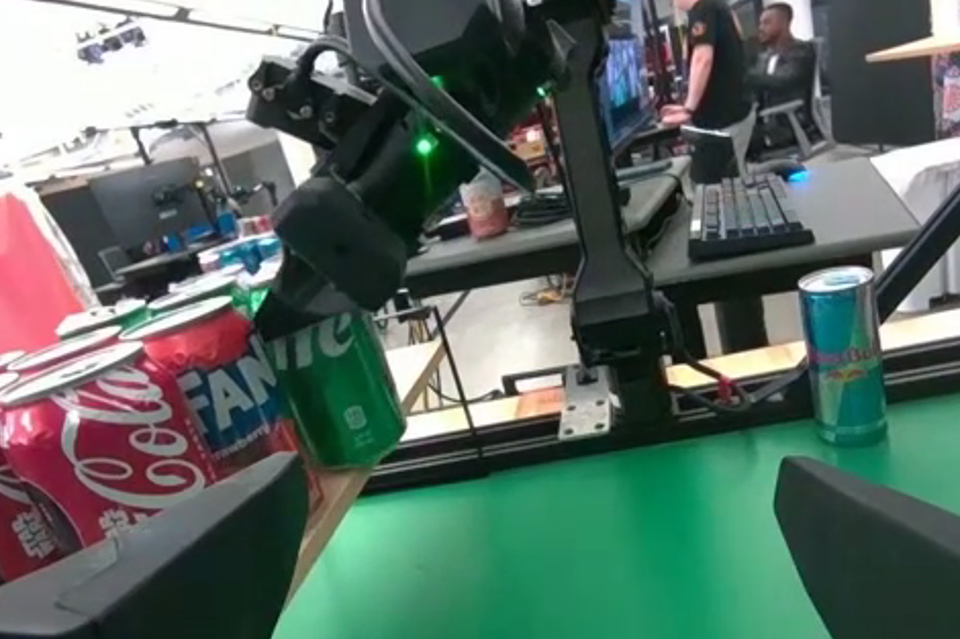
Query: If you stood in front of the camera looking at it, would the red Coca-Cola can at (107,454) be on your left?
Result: no
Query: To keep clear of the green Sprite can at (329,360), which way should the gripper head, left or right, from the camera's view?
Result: right
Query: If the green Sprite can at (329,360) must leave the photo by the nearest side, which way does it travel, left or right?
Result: left
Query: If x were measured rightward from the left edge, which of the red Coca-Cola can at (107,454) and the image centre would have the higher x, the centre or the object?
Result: the centre
